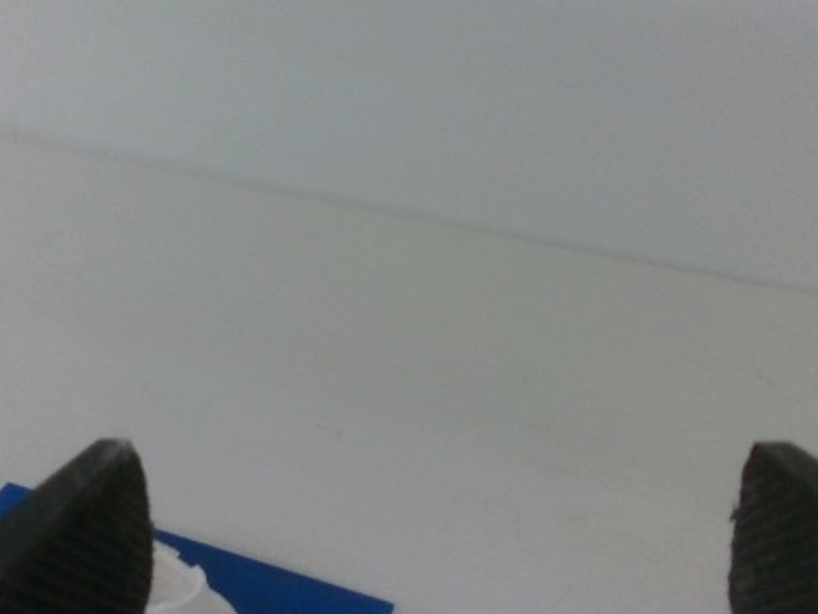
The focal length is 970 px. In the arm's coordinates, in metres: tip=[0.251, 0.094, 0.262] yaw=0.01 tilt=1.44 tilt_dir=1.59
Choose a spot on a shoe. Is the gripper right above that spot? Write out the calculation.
Shoe: at (184, 604)
Spot straight below the gripper: below the image
Error right in the image ≈ -0.091 m
Error up in the image ≈ 0.173 m
Image right, in the arm's axes = (cos(yaw), sin(yaw)) = (cos(0.01), sin(0.01)) = (1.000, 0.010)
Image up, in the arm's axes = (-sin(yaw), cos(yaw)) = (-0.010, 1.000)
Move = error right × image right + error up × image up = -0.091 × (1.000, 0.010) + 0.173 × (-0.010, 1.000) = (-0.093, 0.172) m
Target = tip + move = (0.251, 0.094) + (-0.093, 0.172) = (0.158, 0.266) m
Length of the move = √((-0.093)² + 0.172²) = 0.196 m
Lined up (within 0.02 m)? 0.196 ≥ 0.02, so no
